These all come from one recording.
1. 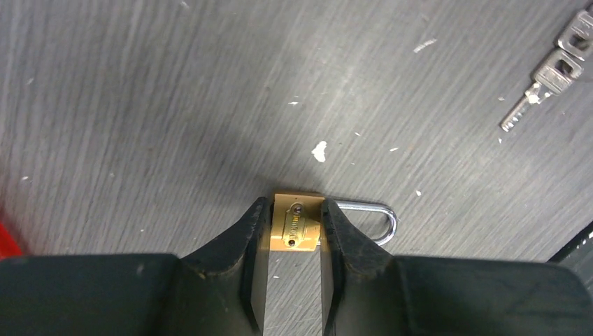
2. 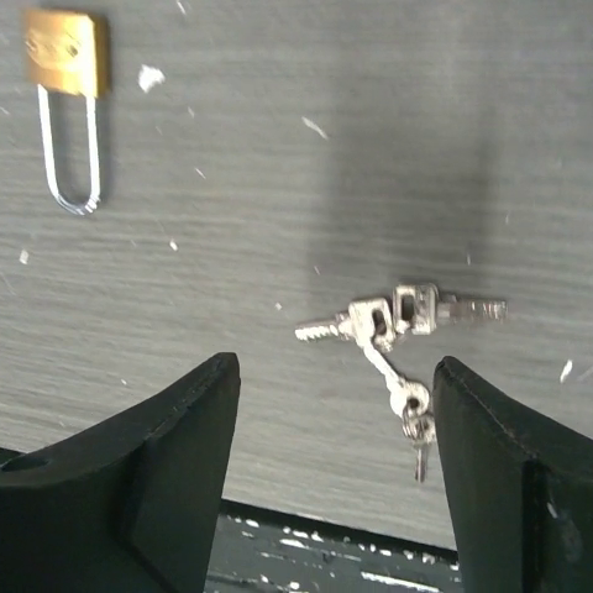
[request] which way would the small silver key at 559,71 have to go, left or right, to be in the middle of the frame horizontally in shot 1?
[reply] left
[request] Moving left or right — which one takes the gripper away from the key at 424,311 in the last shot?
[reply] left
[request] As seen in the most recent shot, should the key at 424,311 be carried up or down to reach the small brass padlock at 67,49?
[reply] up
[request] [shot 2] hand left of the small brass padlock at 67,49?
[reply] no
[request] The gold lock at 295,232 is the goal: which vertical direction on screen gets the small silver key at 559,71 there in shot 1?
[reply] down
